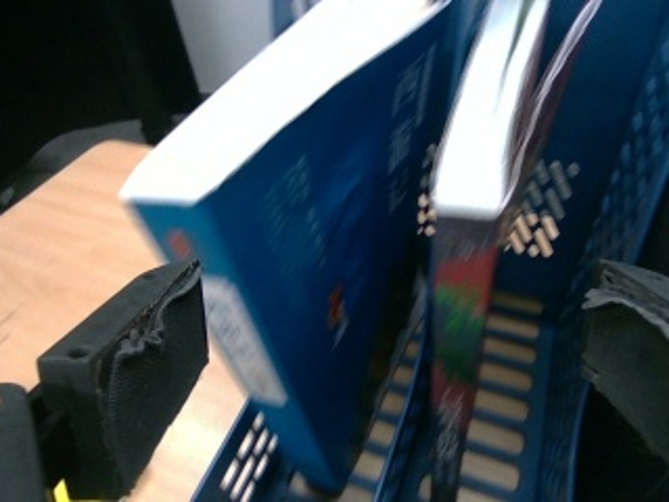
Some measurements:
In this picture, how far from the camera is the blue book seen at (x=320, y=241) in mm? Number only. 193
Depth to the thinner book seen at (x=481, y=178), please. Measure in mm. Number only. 114
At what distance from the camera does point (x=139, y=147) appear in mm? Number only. 636
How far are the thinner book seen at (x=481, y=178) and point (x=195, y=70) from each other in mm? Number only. 1815
